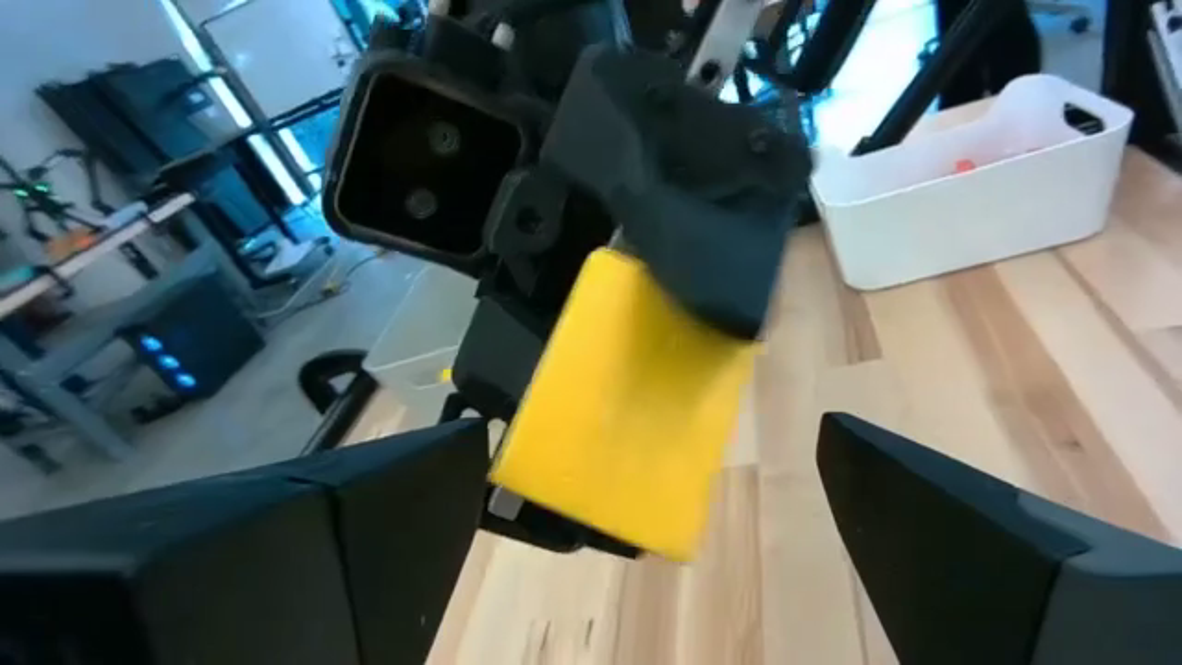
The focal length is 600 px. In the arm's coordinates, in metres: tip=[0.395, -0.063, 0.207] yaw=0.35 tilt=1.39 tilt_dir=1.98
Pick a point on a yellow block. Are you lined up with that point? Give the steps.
Yellow block: pixel (628, 398)
Going straight down, the gripper lands at: (652, 442)
Error right in the image ≈ 0.000 m
Error up in the image ≈ -0.001 m
Image right, in the arm's axes = (cos(yaw), sin(yaw)) = (cos(0.35), sin(0.35)) = (0.939, 0.343)
Image up, in the arm's axes = (-sin(yaw), cos(yaw)) = (-0.343, 0.939)
Move = error right · image right + error up · image up = 0.000 · (0.939, 0.343) + (-0.001) · (-0.343, 0.939) = (0.000, -0.001) m
New position = tip + move = (0.395, -0.063) + (0.000, -0.001) = (0.395, -0.064) m
Distance to move = √(0.000² + (-0.001)²) = 0.001 m
Lined up (within 0.02 m)? 0.001 < 0.02, so yes
